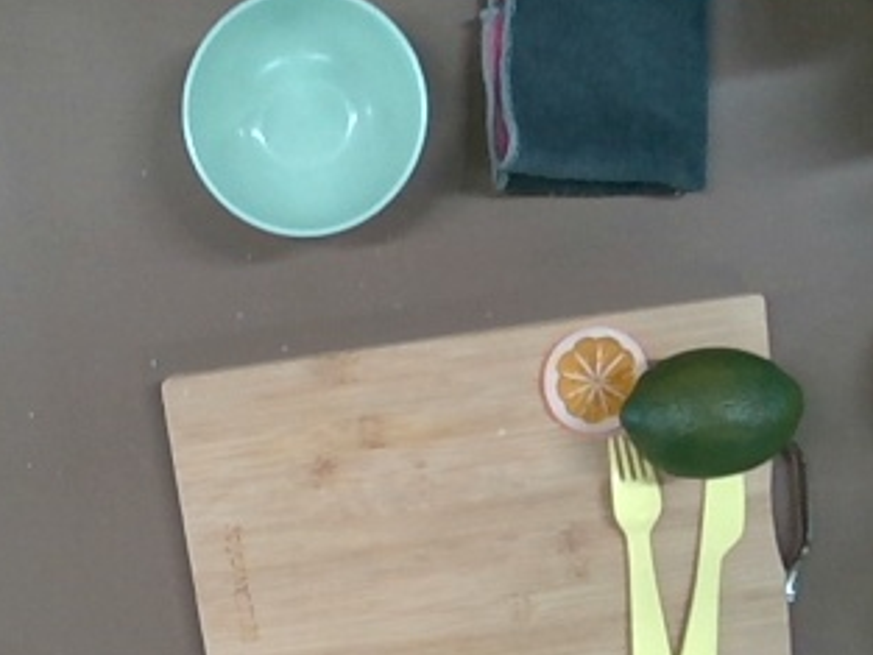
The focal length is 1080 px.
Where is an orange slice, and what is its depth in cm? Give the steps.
Pixel: (592, 363)
Edge pixels: (568, 424), (610, 330)
Apparent size = sqrt((610 - 568)^2 + (424 - 330)^2) = 103 px
Real size: about 5.5 cm
Depth = focal length * real size / apparent size = 1080 * 5.5 / 103 = 57.7 cm
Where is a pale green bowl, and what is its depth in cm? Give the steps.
Pixel: (308, 96)
Edge pixels: (182, 111), (425, 111)
Apparent size = 425 - 182 = 243 px
Real size: about 12.1 cm
Depth = focal length * real size / apparent size = 1080 * 12.1 / 243 = 53.8 cm
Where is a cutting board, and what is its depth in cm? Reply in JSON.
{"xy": [405, 550], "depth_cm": 60.4}
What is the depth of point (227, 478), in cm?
60.1
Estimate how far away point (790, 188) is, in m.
0.582
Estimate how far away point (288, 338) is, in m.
0.601
